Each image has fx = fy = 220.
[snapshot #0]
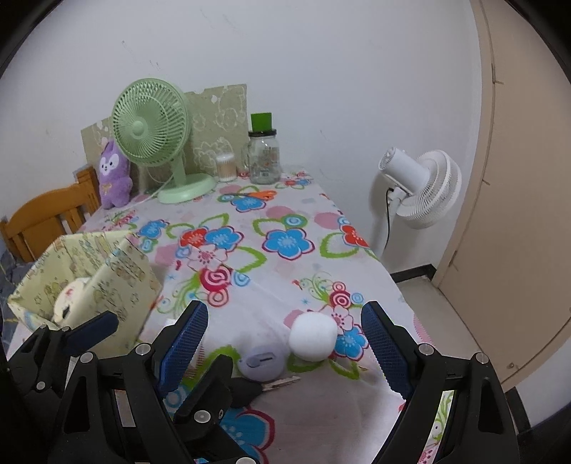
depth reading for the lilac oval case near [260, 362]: 18.4 centimeters
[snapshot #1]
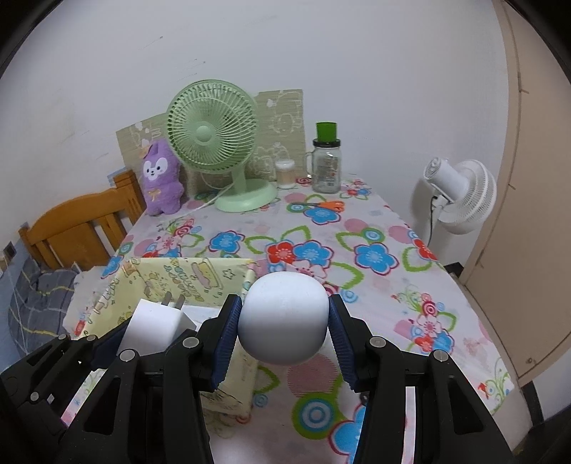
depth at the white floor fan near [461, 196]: 54.3 centimeters
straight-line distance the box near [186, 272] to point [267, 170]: 48.3 centimeters
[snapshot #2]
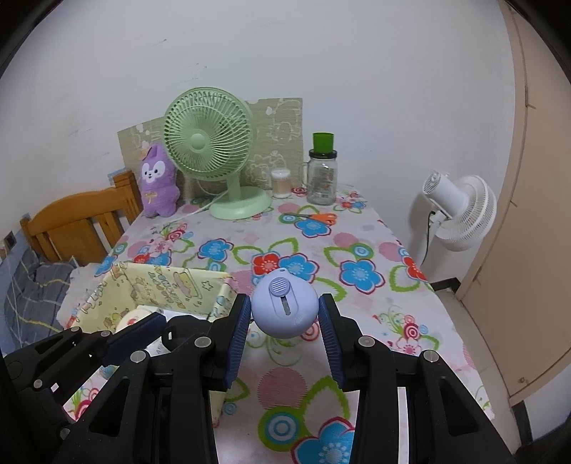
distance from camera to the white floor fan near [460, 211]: 53.9 centimeters
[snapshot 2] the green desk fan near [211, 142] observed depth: 37.8 centimeters
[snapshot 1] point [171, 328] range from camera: 11.3 centimeters
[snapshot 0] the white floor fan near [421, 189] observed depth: 57.2 centimeters
